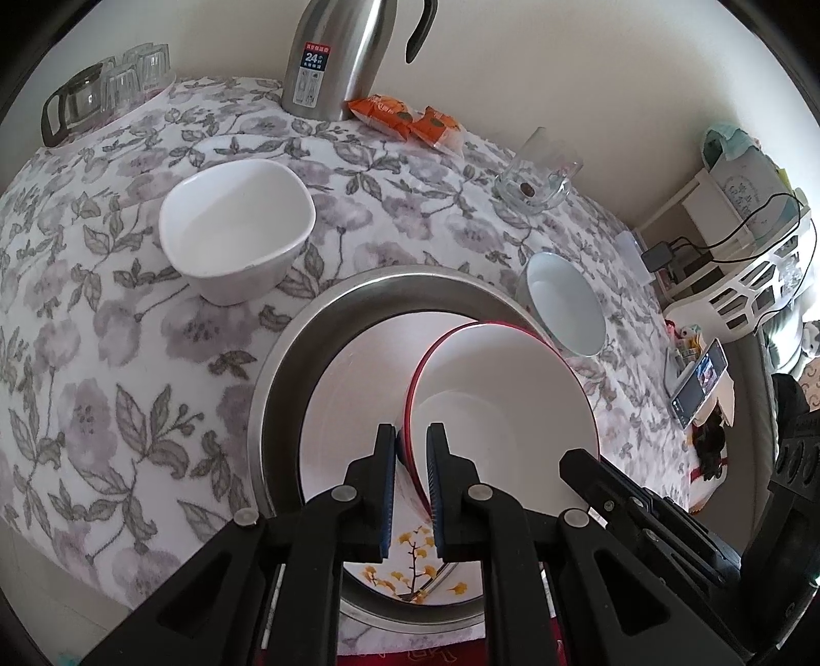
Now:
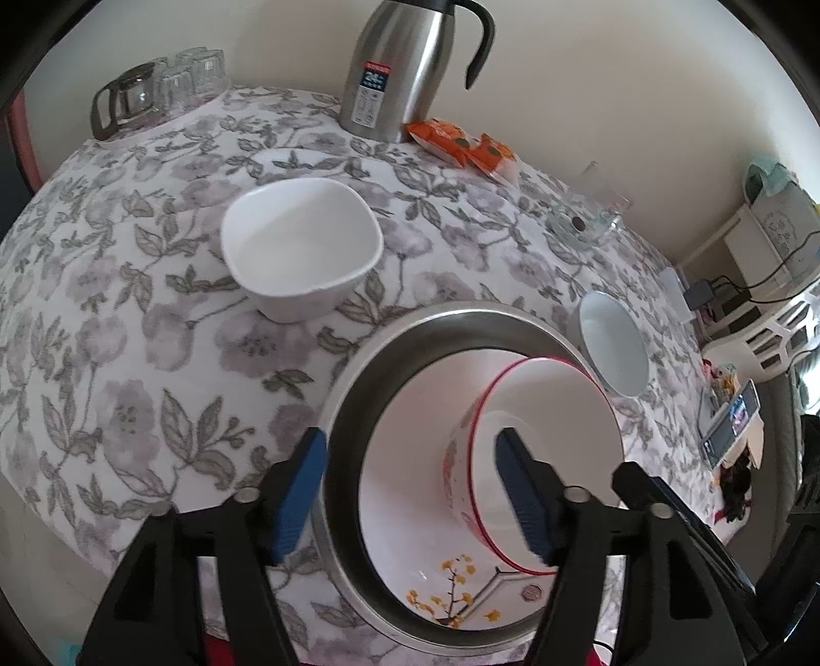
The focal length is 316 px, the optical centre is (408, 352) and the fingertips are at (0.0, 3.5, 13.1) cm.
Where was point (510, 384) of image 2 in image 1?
[453, 349]
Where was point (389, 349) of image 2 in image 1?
[321, 319]
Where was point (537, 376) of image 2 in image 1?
[483, 342]
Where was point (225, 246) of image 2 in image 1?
[162, 235]
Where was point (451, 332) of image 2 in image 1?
[387, 298]
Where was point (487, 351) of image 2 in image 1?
[426, 313]
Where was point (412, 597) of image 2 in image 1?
[369, 573]
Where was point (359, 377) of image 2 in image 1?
[290, 351]
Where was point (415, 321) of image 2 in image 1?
[348, 289]
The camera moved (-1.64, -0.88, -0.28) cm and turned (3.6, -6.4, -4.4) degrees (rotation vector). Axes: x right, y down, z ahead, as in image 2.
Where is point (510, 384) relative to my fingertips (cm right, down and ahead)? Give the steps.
In image 1: (453, 349)
Lens distortion: too large to triangulate
Depth by eye ≈ 17.0 cm
Right of the camera ≈ 5.7 cm
Down from the camera ≈ 1.8 cm
Offset = (right, down, depth) - fingertips = (5.7, 1.8, 17.0) - (0.0, 3.5, 13.1) = (5.7, -1.7, 3.9) cm
Between the fingers? no
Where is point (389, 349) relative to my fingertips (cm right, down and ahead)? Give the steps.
In image 1: (321, 319)
Lens distortion: too large to triangulate
Depth by eye ≈ 17.4 cm
Right of the camera = (x - centre x) * depth / focal length = (389 - 408) * 17.4 / 316 = -1.0 cm
Down from the camera = (y - centre y) * depth / focal length = (349 - 352) * 17.4 / 316 = -0.2 cm
Offset = (right, down, depth) - fingertips = (-1.0, -0.2, 17.4) - (0.0, 3.5, 13.1) = (-1.0, -3.7, 4.3) cm
Between the fingers? no
